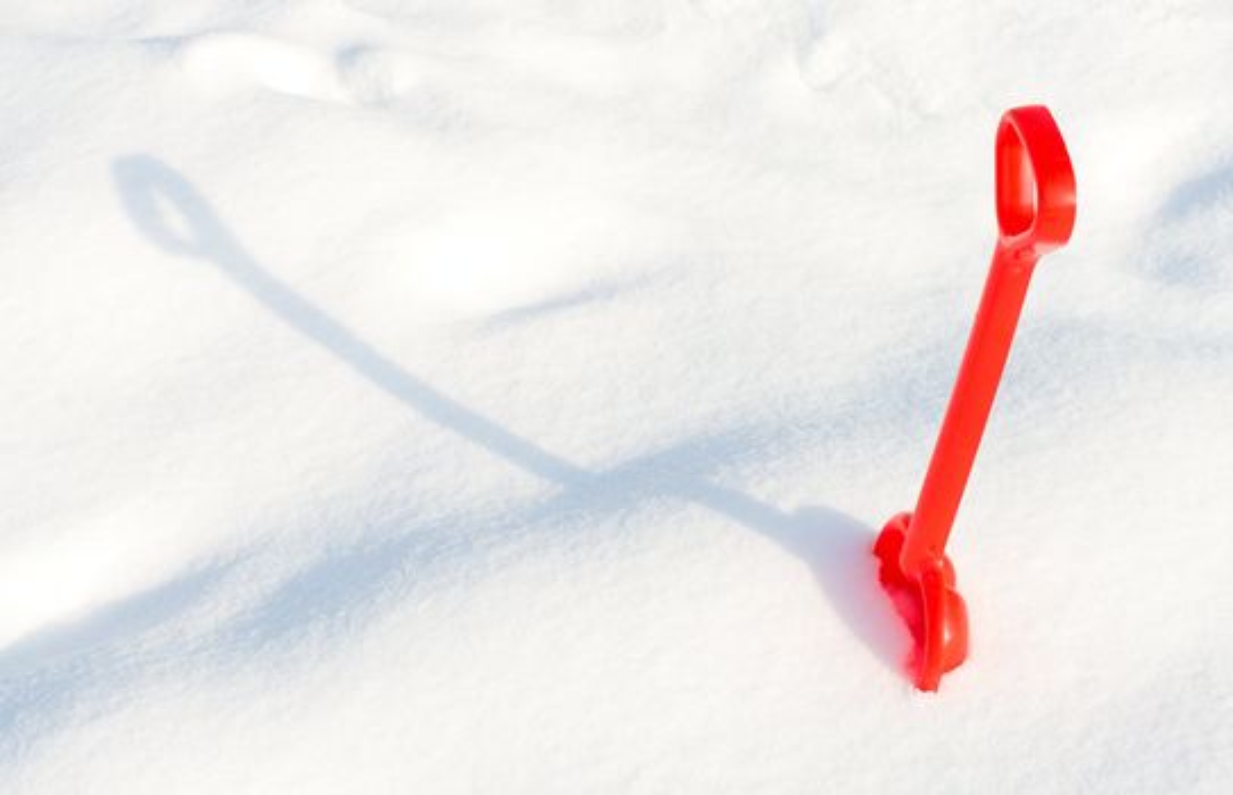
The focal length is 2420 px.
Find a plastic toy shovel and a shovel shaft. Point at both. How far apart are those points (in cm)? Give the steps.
Plastic toy shovel: at (975, 391), depth: about 190.9 cm
Shovel shaft: at (968, 405), depth: about 191.7 cm
Offset across the image: about 1.2 cm
Depth offset = 191.7 - 190.9 = 0.8 cm
Straight-line distance = sqrt(offset across the image^2 + depth offset^2) = sqrt(1.2^2 + 0.8^2) = 1.4 cm
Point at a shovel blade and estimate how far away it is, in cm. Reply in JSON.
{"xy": [925, 607], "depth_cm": 199.4}
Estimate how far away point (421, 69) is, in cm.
286.1
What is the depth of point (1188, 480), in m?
2.132
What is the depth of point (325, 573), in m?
2.155
